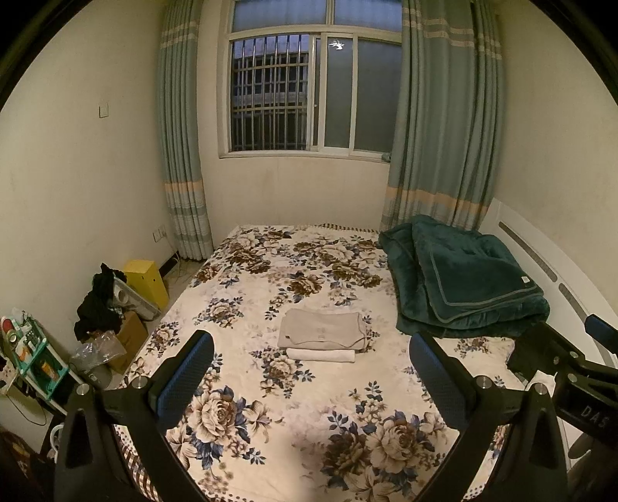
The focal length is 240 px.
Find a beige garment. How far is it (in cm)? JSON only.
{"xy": [303, 328], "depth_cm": 84.2}
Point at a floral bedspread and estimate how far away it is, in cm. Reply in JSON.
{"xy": [271, 428], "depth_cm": 57.1}
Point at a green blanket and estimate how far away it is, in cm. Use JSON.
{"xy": [460, 285], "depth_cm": 79.7}
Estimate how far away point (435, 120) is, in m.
1.266
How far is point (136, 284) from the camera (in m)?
1.413
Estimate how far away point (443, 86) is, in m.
1.087
